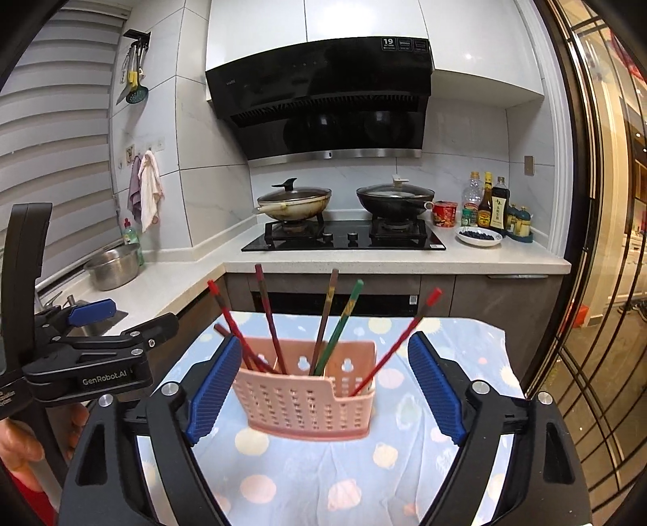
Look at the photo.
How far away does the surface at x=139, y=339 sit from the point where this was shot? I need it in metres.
0.114 metres
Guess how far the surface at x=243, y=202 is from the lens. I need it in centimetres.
124.9 centimetres
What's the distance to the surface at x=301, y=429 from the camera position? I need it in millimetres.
300 millimetres
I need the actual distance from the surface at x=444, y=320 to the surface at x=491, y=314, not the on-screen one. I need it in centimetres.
40.4 centimetres
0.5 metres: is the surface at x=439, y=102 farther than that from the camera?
yep
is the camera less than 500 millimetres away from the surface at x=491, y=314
nope
